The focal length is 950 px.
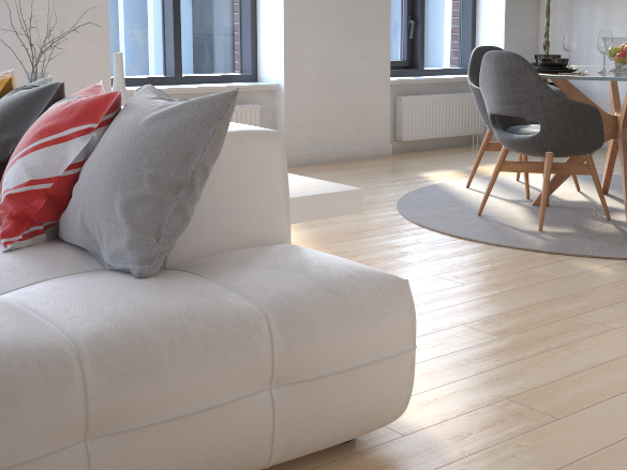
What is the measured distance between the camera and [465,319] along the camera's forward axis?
10.8 feet

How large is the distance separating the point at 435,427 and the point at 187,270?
738 mm

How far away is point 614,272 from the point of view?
12.8ft

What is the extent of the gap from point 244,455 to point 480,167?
16.6 ft

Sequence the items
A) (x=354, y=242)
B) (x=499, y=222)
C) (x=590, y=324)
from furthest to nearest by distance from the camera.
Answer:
(x=499, y=222)
(x=354, y=242)
(x=590, y=324)

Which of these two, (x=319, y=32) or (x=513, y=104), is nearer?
(x=513, y=104)

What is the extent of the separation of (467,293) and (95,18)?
3332mm

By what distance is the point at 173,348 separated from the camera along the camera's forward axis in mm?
1907

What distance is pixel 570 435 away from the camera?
2.35 m

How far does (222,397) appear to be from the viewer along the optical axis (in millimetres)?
1982

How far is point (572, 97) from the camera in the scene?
16.9 feet

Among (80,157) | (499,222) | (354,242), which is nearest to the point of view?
(80,157)

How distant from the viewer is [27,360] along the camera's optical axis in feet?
5.77

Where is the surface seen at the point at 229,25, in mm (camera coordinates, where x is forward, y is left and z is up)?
(6935, 610, 1535)

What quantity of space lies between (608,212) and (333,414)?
315 centimetres

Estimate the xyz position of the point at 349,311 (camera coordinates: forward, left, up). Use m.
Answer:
(2.16, -0.08, -0.17)

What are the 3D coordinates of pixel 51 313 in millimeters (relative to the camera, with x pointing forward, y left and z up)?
(1969, 523, -156)

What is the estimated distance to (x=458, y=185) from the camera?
600 cm

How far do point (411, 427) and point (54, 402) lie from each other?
98 centimetres

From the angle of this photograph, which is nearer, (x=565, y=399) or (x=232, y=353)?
(x=232, y=353)

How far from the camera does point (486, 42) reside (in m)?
8.18

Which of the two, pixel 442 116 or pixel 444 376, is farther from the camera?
pixel 442 116

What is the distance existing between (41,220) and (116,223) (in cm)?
36
